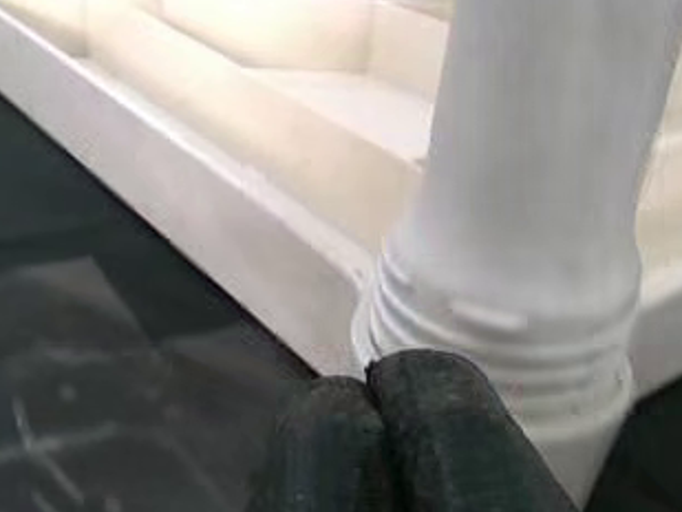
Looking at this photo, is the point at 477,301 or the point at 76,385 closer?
the point at 477,301

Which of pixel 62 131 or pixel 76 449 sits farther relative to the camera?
pixel 62 131

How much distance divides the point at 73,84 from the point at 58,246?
6.1 cm

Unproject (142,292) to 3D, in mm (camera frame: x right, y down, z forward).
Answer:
(-52, 10, 235)

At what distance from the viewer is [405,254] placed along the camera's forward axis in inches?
5.55

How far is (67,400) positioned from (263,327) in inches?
2.13

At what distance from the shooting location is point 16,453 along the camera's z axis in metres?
0.18

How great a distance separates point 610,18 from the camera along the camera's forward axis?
0.12 metres

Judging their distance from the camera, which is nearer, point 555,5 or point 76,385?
point 555,5

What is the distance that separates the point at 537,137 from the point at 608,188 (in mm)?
14

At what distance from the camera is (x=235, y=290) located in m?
0.23

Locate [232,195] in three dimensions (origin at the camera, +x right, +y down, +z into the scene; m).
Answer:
(-0.027, -0.015, 0.223)

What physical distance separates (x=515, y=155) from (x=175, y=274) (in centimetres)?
13.7

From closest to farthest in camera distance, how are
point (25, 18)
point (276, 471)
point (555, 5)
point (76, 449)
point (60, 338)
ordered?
point (276, 471) < point (555, 5) < point (76, 449) < point (60, 338) < point (25, 18)

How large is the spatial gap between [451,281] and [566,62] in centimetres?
3.5

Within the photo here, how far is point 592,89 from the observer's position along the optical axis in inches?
4.89

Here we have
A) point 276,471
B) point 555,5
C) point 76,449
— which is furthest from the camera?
point 76,449

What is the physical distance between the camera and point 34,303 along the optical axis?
0.23 metres

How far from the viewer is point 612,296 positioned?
138 millimetres

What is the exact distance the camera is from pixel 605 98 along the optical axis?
0.12 m

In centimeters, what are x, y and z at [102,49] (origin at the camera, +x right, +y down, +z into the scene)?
(-9.2, -8.0, 34.7)

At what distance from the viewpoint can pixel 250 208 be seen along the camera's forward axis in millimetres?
218

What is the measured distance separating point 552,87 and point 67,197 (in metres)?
0.19
